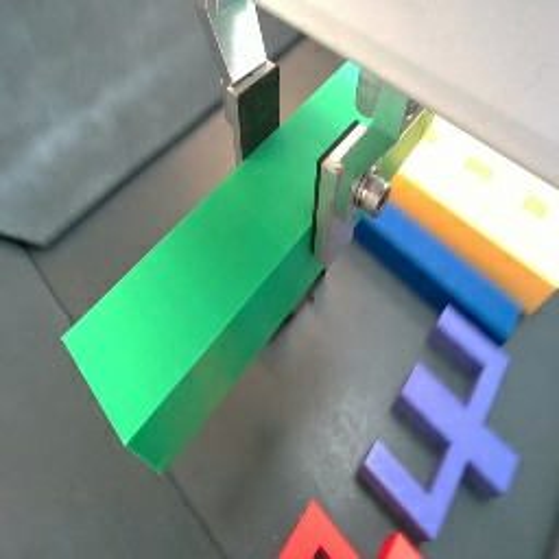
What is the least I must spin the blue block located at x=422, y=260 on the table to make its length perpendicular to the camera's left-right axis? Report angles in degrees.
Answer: 51 degrees.
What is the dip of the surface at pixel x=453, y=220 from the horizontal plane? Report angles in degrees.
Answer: 88 degrees.
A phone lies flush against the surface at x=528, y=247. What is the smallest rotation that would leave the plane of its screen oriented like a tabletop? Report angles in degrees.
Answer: 0 degrees.
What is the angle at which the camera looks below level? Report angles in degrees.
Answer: 58 degrees.
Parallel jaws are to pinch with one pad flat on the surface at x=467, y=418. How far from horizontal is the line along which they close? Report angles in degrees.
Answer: 90 degrees.
